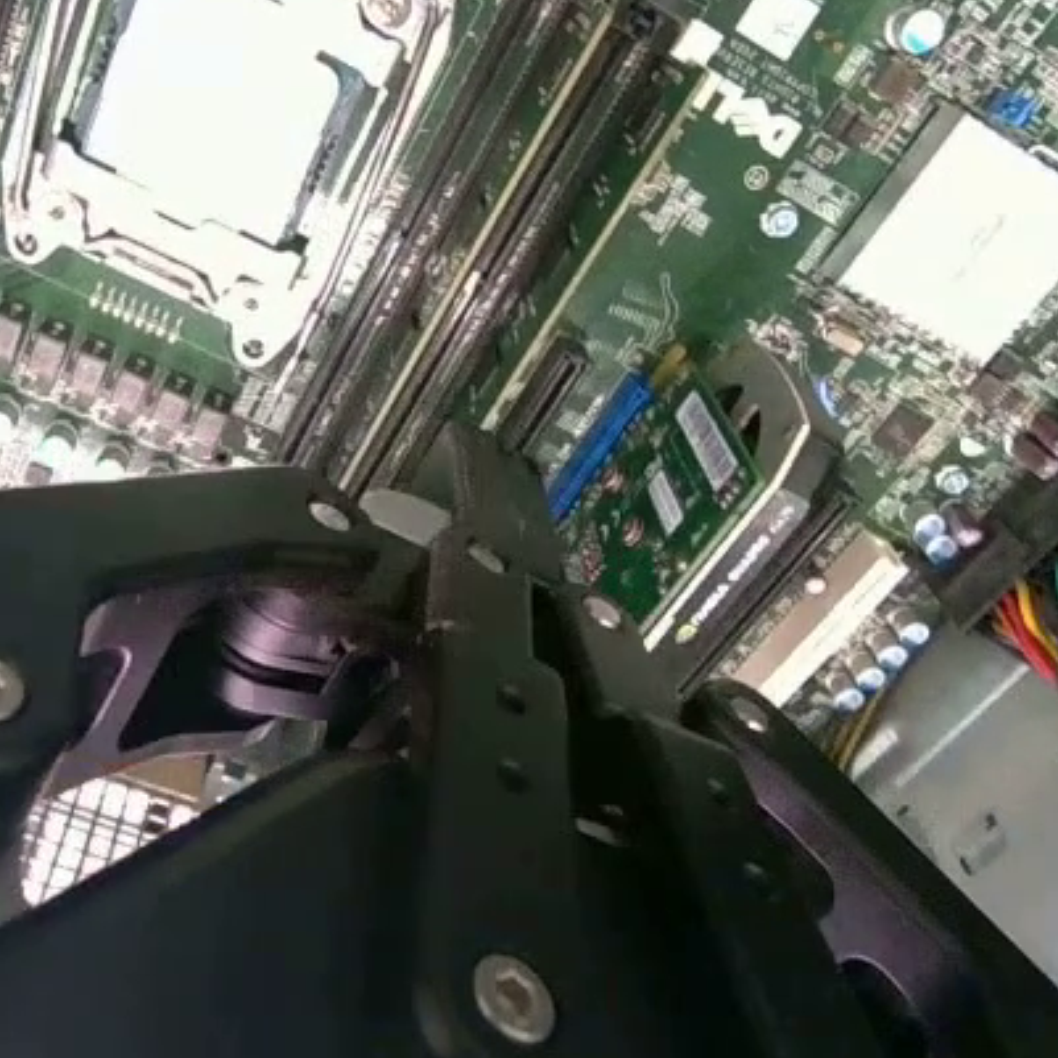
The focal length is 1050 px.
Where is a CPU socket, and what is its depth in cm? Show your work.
Pixel: (228, 88)
Edge pixels: (35, 63), (394, 159)
Size in pixels = √((394 - 35)² + (159 - 63)²) = 372 px
Actual size ≈ 7.7 cm
Distance = focal length · actual size / size in pixels = 1050 · 7.7 / 372 = 21.7 cm
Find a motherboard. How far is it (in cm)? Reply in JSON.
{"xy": [771, 220], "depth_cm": 23.3}
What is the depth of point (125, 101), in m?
0.215
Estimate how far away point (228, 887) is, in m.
0.070
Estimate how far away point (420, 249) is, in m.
0.238
